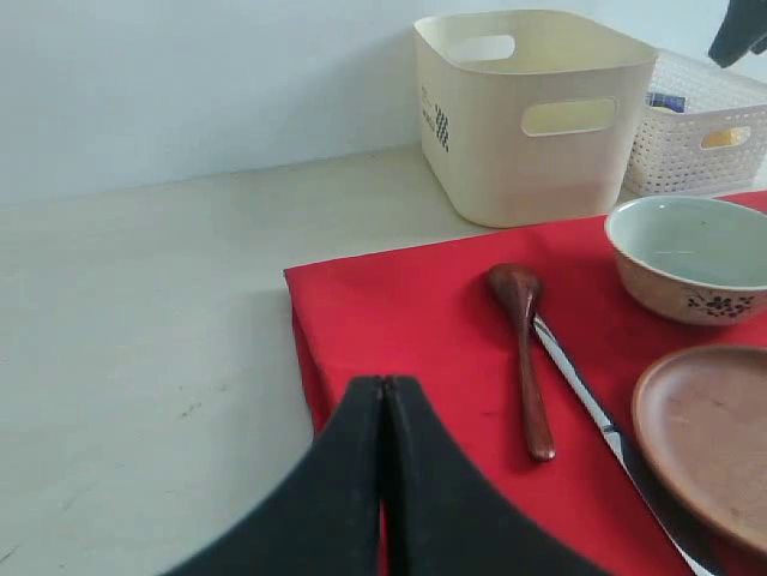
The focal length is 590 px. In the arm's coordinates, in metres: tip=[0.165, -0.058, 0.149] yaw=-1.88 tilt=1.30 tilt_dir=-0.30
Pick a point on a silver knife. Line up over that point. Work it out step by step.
Silver knife: pixel (677, 522)
Going straight down, the gripper lands: below the image
Offset right in the image ≈ 0.136 m
Offset up in the image ≈ 0.082 m
Image right, in the arm's axes = (cos(yaw), sin(yaw)) = (cos(-1.88), sin(-1.88)) = (-0.304, -0.953)
Image up, in the arm's axes = (-sin(yaw), cos(yaw)) = (0.953, -0.304)
Move = offset right * image right + offset up * image up = 0.136 * (-0.304, -0.953) + 0.082 * (0.953, -0.304) = (0.037, -0.155) m
Target = tip + move = (0.165, -0.058) + (0.037, -0.155) = (0.202, -0.213) m
Length of the move = sqrt(0.037^2 + (-0.155)^2) = 0.159 m
Lined up already (within 0.02 m)? 0.159 >= 0.02, so no
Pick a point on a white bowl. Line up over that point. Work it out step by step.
White bowl: pixel (690, 255)
Going straight down, the gripper lands: below the image
Offset right in the image ≈ 0.229 m
Offset up in the image ≈ 0.295 m
Image right, in the arm's axes = (cos(yaw), sin(yaw)) = (cos(-1.88), sin(-1.88)) = (-0.304, -0.953)
Image up, in the arm's axes = (-sin(yaw), cos(yaw)) = (0.953, -0.304)
Move = offset right * image right + offset up * image up = 0.229 * (-0.304, -0.953) + 0.295 * (0.953, -0.304) = (0.212, -0.308) m
Target = tip + move = (0.165, -0.058) + (0.212, -0.308) = (0.377, -0.366) m
Length of the move = sqrt(0.212^2 + (-0.308)^2) = 0.374 m
Lined up already (within 0.02 m)? 0.374 >= 0.02, so no
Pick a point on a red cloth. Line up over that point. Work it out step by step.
Red cloth: pixel (414, 311)
Going straight down, the gripper lands: below the image
Offset right in the image ≈ 0.015 m
Offset up in the image ≈ 0.246 m
Image right, in the arm's axes = (cos(yaw), sin(yaw)) = (cos(-1.88), sin(-1.88)) = (-0.304, -0.953)
Image up, in the arm's axes = (-sin(yaw), cos(yaw)) = (0.953, -0.304)
Move = offset right * image right + offset up * image up = 0.015 * (-0.304, -0.953) + 0.246 * (0.953, -0.304) = (0.230, -0.089) m
Target = tip + move = (0.165, -0.058) + (0.230, -0.089) = (0.395, -0.147) m
Length of the move = sqrt(0.230^2 + (-0.089)^2) = 0.247 m
Lined up already (within 0.02 m)? 0.247 >= 0.02, so no
